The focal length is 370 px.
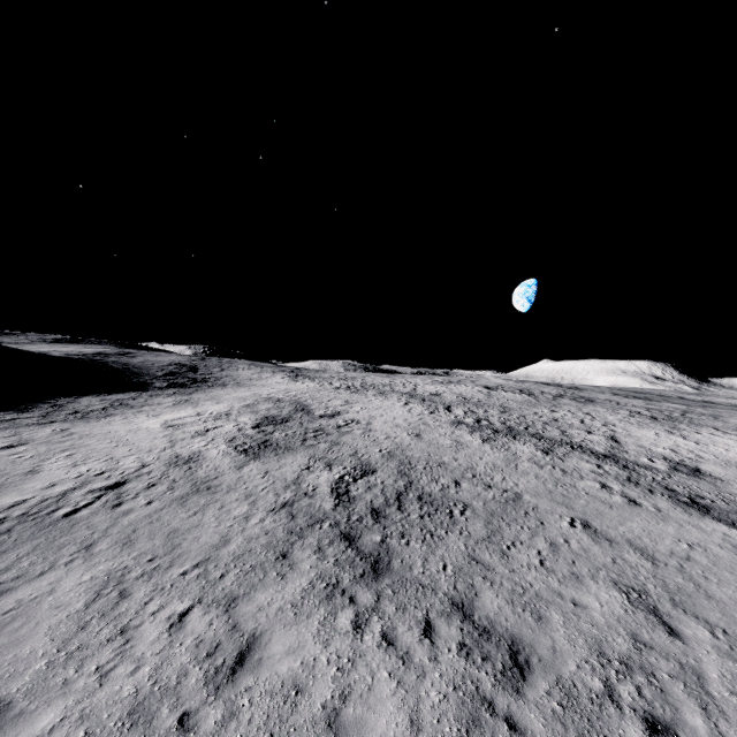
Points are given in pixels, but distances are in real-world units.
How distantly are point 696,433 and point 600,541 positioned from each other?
2429 centimetres

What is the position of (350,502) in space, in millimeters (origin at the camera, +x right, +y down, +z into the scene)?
(-714, 5364, 14734)

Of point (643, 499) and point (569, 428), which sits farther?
point (569, 428)

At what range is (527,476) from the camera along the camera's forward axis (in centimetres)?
1833

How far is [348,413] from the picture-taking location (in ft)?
105

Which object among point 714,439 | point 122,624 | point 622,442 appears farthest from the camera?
point 714,439

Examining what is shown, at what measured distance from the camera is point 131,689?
6961 millimetres

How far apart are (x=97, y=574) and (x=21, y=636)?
6.64 ft

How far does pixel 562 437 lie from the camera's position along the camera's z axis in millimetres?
26312

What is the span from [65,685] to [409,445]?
1798 centimetres

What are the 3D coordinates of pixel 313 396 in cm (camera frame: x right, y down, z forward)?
(-647, 334, 4359)

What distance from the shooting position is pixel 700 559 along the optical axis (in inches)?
460

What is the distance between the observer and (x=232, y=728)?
251 inches

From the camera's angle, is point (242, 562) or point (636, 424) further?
point (636, 424)

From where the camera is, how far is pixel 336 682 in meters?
7.29

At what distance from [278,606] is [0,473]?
15.5m

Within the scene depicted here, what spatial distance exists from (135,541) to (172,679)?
5.53 m

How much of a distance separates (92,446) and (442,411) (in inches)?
1042

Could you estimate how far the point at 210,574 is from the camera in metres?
10.2

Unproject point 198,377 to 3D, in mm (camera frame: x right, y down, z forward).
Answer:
(-26936, 1370, 58438)

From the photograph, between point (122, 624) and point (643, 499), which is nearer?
point (122, 624)

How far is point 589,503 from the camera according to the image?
15398mm

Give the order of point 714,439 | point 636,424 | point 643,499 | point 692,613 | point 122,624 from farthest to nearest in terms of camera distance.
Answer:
1. point 636,424
2. point 714,439
3. point 643,499
4. point 692,613
5. point 122,624
